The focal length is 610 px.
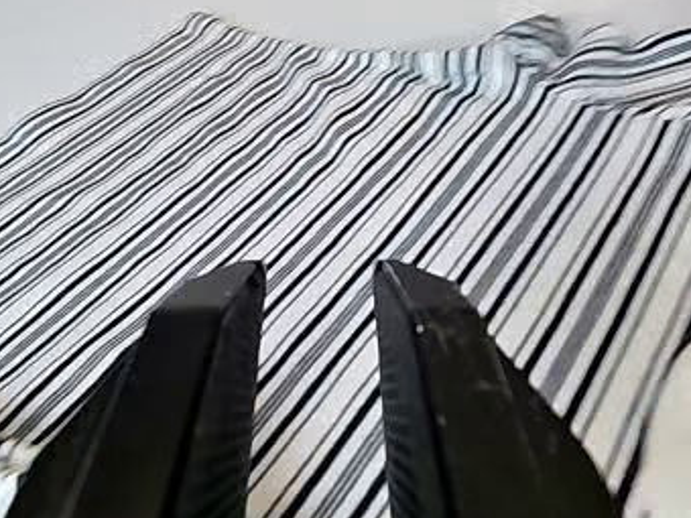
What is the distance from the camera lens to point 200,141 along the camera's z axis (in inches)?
13.39

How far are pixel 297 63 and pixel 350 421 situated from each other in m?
0.255

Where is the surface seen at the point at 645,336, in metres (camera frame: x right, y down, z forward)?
(0.101, 0.026, 0.210)

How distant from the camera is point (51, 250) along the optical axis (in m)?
0.292

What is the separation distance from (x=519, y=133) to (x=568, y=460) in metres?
0.262

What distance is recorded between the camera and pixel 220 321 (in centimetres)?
7.5

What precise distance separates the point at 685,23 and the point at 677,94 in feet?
0.259

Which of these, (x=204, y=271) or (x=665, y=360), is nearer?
(x=665, y=360)

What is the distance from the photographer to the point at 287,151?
0.321 meters

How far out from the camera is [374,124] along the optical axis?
1.066ft

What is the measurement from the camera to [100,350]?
24.4 cm

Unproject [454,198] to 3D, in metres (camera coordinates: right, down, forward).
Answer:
(0.049, -0.027, 0.275)

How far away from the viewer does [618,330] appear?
8.40 inches

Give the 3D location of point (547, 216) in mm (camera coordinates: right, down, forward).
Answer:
(84, -18, 258)

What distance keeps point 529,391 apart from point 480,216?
0.668 feet

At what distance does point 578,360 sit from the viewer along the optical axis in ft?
0.681

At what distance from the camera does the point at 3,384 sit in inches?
9.41

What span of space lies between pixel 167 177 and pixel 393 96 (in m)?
0.131

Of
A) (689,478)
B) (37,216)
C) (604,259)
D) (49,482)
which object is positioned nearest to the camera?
(49,482)

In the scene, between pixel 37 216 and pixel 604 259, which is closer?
pixel 604 259

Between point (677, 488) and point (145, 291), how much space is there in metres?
0.207

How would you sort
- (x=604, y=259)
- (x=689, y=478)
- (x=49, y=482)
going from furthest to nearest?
1. (x=604, y=259)
2. (x=689, y=478)
3. (x=49, y=482)

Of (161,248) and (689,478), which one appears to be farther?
(161,248)
